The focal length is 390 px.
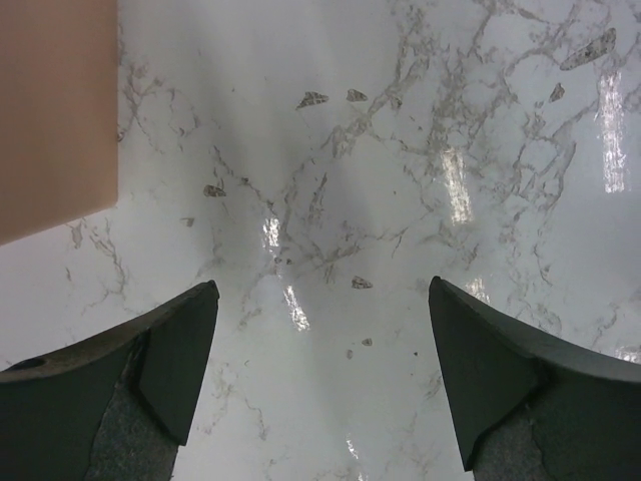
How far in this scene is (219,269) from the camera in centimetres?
19.8

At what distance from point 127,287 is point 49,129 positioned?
0.295 feet

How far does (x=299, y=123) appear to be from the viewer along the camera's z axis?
181 mm

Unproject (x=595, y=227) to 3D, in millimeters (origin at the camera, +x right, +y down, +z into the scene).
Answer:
(135, -7, 195)

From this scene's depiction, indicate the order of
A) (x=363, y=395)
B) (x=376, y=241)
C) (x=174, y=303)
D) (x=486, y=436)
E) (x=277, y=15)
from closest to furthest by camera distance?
1. (x=486, y=436)
2. (x=174, y=303)
3. (x=277, y=15)
4. (x=376, y=241)
5. (x=363, y=395)

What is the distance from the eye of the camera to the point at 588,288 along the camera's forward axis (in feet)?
0.668

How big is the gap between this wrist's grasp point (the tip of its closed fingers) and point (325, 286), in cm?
5.2

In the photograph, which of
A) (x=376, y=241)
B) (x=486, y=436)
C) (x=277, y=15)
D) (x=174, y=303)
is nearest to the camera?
(x=486, y=436)

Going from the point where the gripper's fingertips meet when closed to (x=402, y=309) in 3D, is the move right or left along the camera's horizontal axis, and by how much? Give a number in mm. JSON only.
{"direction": "right", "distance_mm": 41}

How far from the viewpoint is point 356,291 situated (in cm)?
20.2

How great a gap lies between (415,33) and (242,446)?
0.767 ft

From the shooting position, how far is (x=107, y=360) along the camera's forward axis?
0.252 ft

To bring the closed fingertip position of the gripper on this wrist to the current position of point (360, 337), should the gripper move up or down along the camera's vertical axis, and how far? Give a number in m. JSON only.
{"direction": "down", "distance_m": 0.032}

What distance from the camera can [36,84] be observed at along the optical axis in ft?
0.415

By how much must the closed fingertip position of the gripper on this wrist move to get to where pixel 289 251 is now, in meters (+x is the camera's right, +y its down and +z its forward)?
(-0.016, -0.014, 0.047)

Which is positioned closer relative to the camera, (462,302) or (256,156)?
(462,302)

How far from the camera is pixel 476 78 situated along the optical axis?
6.95 inches

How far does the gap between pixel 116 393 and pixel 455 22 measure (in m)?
0.185

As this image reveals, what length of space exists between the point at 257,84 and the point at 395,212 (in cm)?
8.7

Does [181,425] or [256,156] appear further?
[256,156]

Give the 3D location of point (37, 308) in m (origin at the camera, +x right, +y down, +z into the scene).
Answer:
(-0.150, 0.034, 0.202)

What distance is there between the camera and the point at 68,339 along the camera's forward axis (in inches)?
8.14

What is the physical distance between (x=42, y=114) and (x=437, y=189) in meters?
0.161

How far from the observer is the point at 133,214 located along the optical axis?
0.190 metres

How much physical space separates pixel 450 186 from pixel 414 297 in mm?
59

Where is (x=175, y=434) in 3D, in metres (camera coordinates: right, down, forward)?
(-0.042, 0.054, 0.109)
